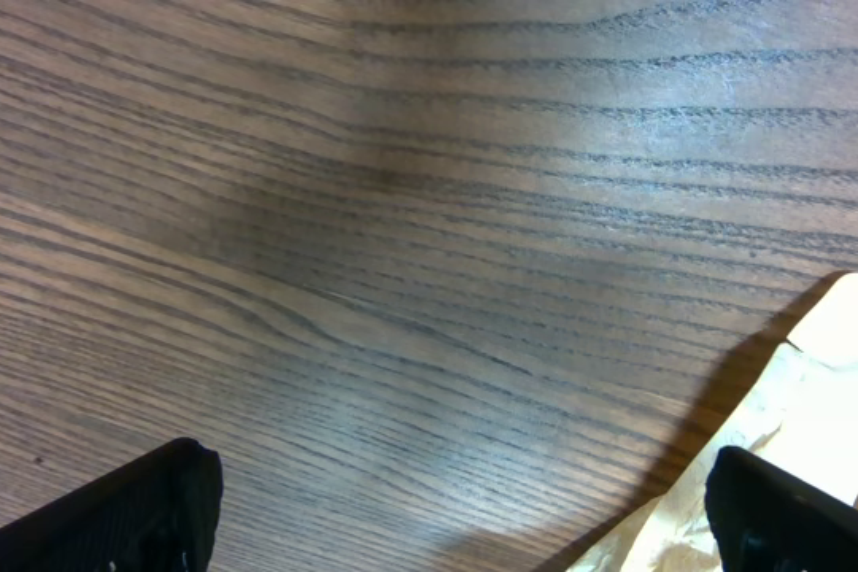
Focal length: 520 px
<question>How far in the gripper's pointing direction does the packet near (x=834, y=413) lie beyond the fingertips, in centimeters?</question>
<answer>About 5.2 cm</answer>
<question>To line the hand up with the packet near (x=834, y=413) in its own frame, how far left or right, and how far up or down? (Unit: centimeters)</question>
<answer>11.5 cm to the right and 3.0 cm down</answer>
